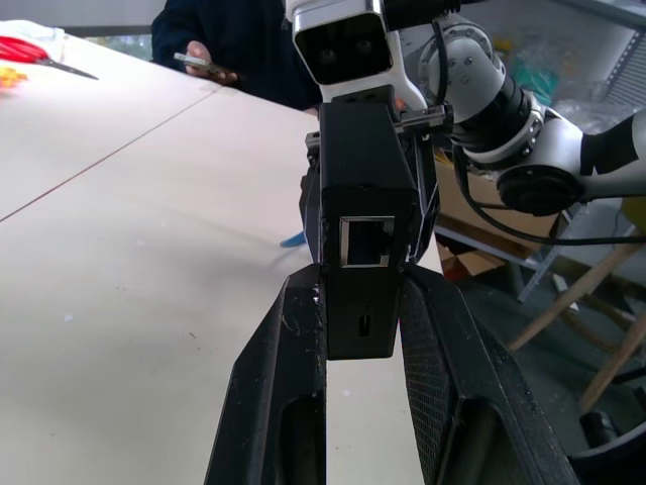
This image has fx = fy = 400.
Estimate depth: the spot at pixel (124, 271). Round it.
=> 29 centimetres
Along the viewing direction, how far away is the spot at pixel (394, 307)? Round it.
=> 10 centimetres
For this image, determine the depth of the spot at pixel (367, 222). Round it.
=> 9 centimetres
Not the pixel distance, the real one: how far is the spot at pixel (178, 223) from the spot at pixel (70, 63)? Round it.
=> 41 centimetres
Give an estimate of the distance between the spot at pixel (394, 307) and the spot at pixel (411, 108). Round it.
=> 13 centimetres
